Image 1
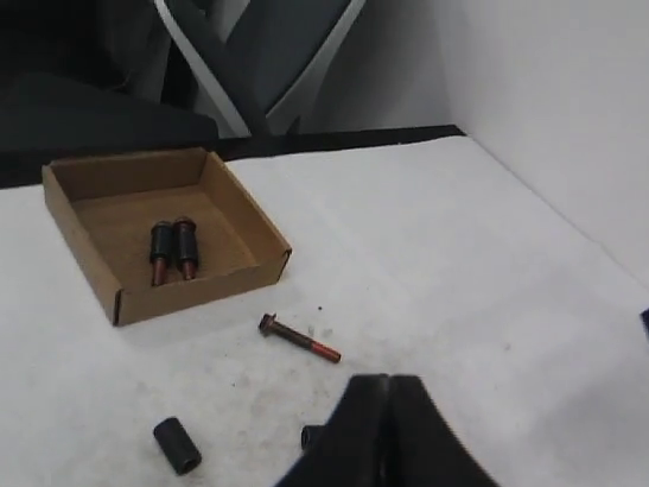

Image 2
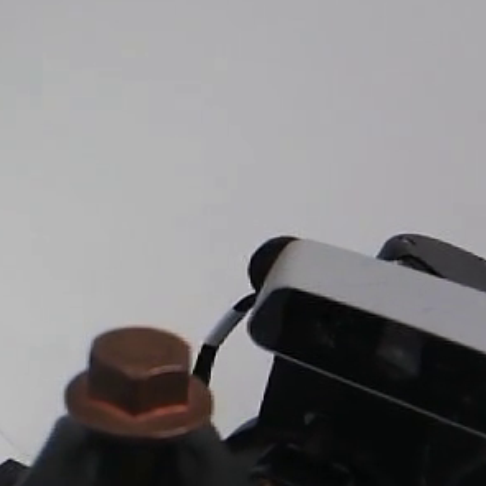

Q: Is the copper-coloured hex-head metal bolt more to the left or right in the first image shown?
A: Left.
